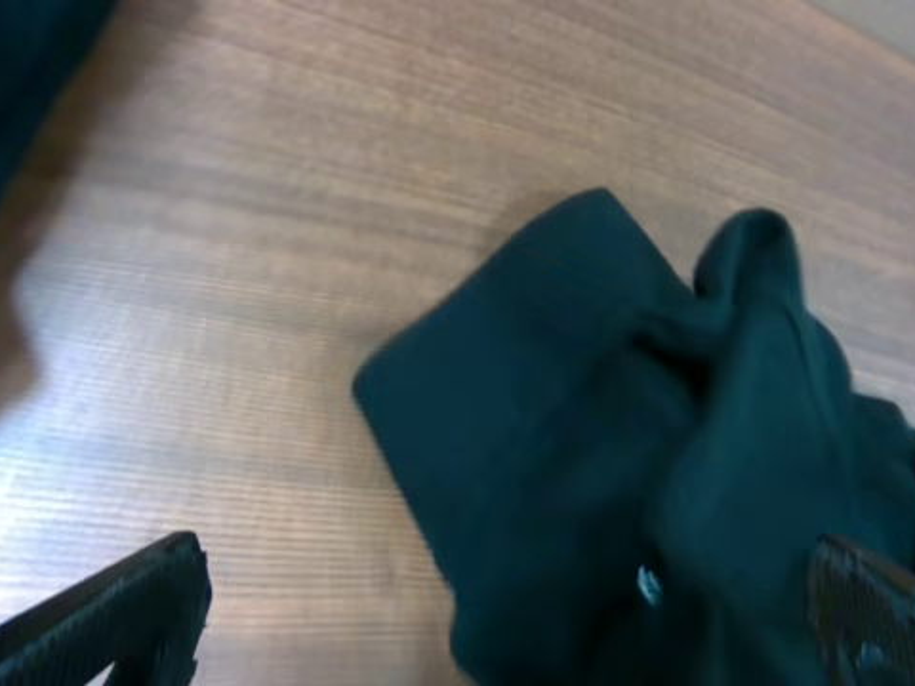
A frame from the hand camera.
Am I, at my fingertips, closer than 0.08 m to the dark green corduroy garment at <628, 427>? nope
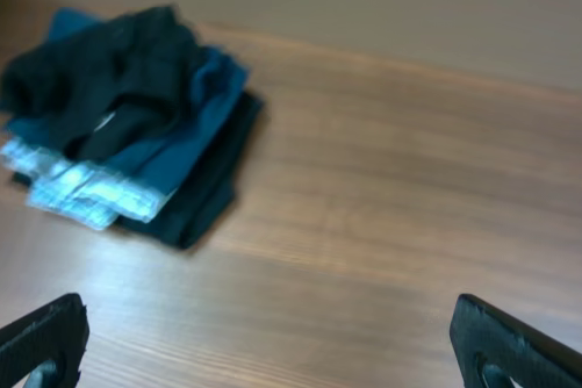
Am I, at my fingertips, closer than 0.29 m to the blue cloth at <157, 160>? nope
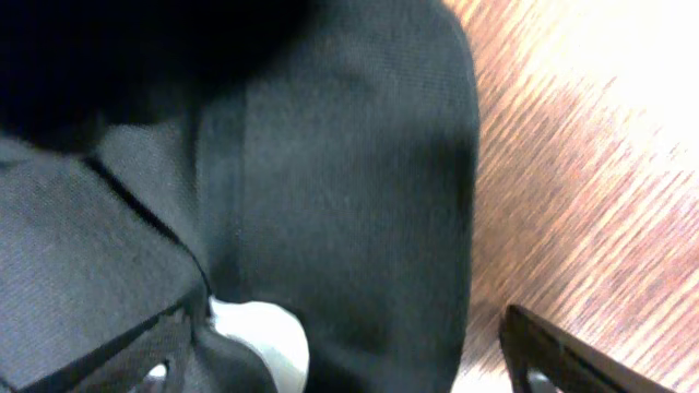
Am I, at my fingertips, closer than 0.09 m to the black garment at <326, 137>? yep
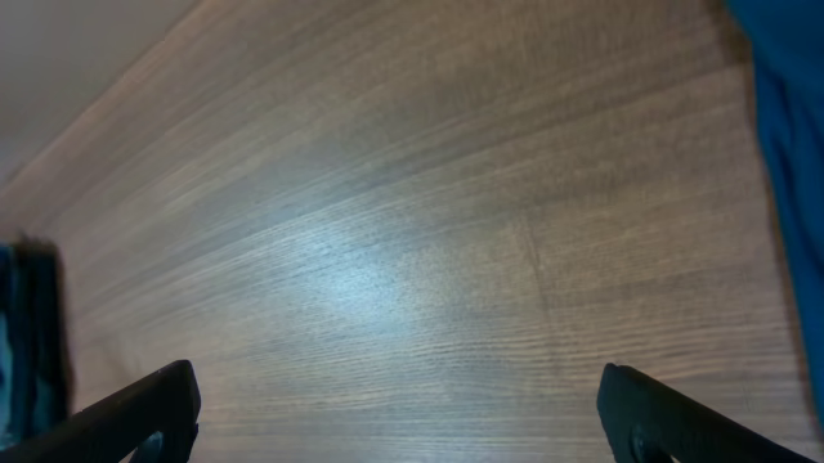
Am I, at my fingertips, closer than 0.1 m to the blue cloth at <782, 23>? nope
